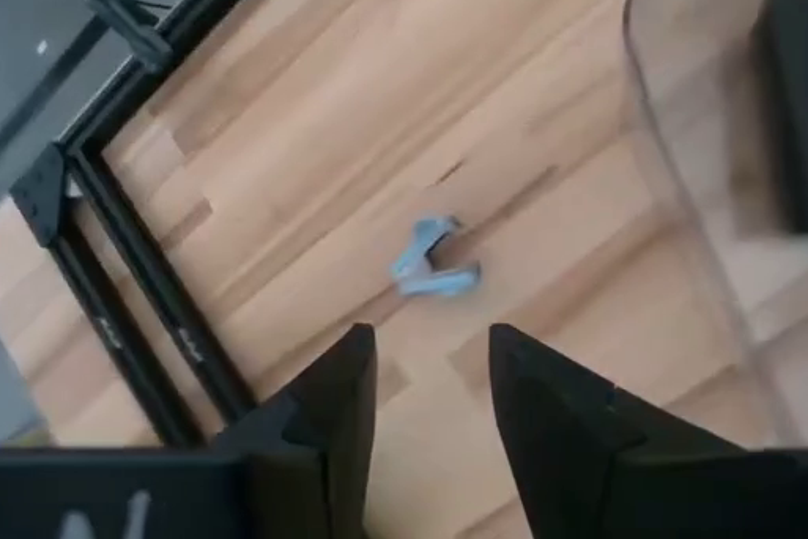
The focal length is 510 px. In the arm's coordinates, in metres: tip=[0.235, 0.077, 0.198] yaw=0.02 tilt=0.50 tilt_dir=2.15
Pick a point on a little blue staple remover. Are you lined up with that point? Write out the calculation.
Little blue staple remover: pixel (413, 268)
Where the gripper would land: (504, 316)
Error right in the image ≈ -0.055 m
Error up in the image ≈ 0.029 m
Image right, in the arm's axes = (cos(yaw), sin(yaw)) = (cos(0.02), sin(0.02)) = (1.000, 0.020)
Image up, in the arm's axes = (-sin(yaw), cos(yaw)) = (-0.020, 1.000)
Move = error right * image right + error up * image up = -0.055 * (1.000, 0.020) + 0.029 * (-0.020, 1.000) = (-0.056, 0.028) m
New position = tip + move = (0.235, 0.077) + (-0.056, 0.028) = (0.179, 0.105) m
Length of the move = sqrt((-0.056)^2 + 0.028^2) = 0.063 m
Lined up (within 0.02 m)? 0.063 >= 0.02, so no
